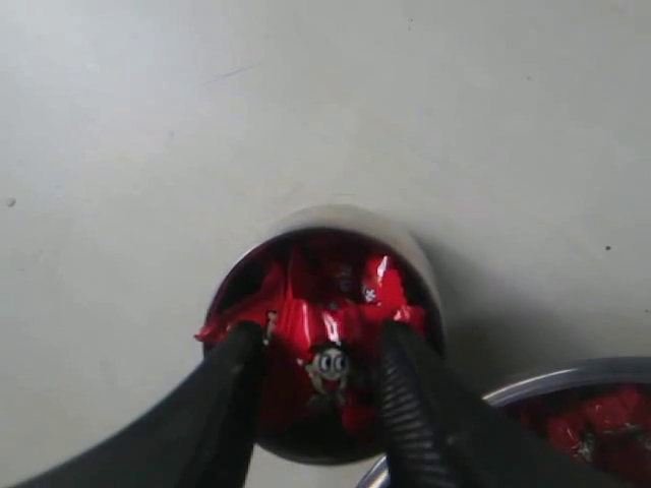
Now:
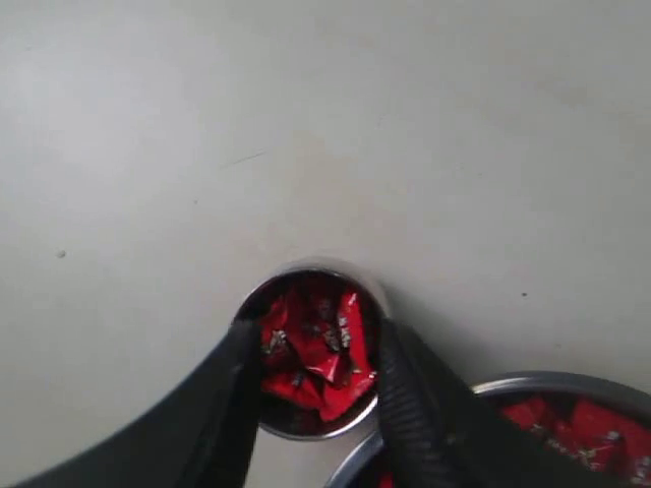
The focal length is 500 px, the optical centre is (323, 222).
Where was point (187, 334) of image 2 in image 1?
[171, 303]
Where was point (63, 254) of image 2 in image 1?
[13, 202]
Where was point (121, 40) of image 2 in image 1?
out of view
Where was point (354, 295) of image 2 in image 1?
[385, 258]
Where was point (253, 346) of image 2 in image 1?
on the gripper
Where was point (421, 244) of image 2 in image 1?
[470, 185]
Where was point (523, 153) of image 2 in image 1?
[616, 55]
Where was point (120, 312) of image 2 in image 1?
[87, 276]
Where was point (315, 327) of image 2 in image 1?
[329, 305]
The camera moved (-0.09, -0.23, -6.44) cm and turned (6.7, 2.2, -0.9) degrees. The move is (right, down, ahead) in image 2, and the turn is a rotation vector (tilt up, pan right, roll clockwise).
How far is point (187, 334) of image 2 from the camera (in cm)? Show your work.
Same point in image 1: (171, 303)
Lens distortion: small
With the camera's turn undone = (171, 303) rotated by (-6.7, -2.2, 0.9) degrees = (144, 363)
Disparity in x = 144 - 187 = -43 px
Pixels from centre = 144 - 323 = -179 px
Depth = (focal length · move right - pixels from centre · move ahead) / disparity = (500 · (-0.09) - (-179) · (-6.44)) / (-43) = (-45 - 1152.76) / (-43) = -1197.76 / (-43) = 27.9 cm
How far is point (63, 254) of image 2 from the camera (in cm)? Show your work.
Same point in image 1: (13, 202)
Lens distortion: small
With the camera's turn undone = (13, 202) rotated by (-6.7, -2.2, 0.9) degrees = (-15, 256)
Disparity in x = -15 - 63 = -78 px
Pixels from centre = -15 - 323 = -338 px
Depth = (focal length · move right - pixels from centre · move ahead) / disparity = (500 · (-0.09) - (-338) · (-6.44)) / (-78) = (-45 - 2176.72) / (-78) = -2221.72 / (-78) = 28.5 cm
